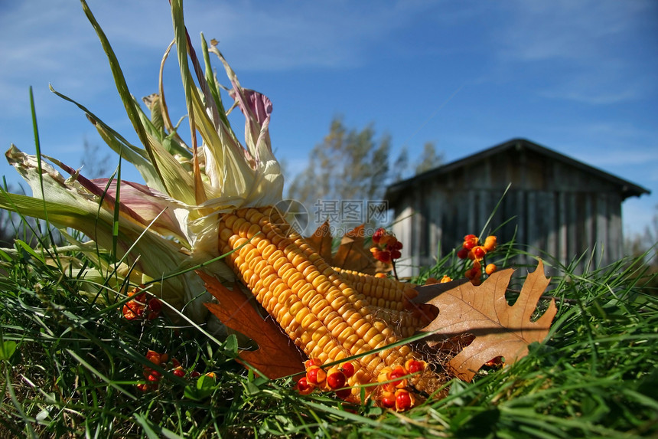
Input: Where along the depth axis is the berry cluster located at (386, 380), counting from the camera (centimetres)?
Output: About 37.4 centimetres.
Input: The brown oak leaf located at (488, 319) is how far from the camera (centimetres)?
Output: Maybe 41.0 centimetres.
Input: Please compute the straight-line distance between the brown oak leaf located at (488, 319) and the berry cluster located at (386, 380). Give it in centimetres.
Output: roughly 10.3 centimetres
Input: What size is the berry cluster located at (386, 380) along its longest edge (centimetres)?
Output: I'd say 8.3 centimetres.
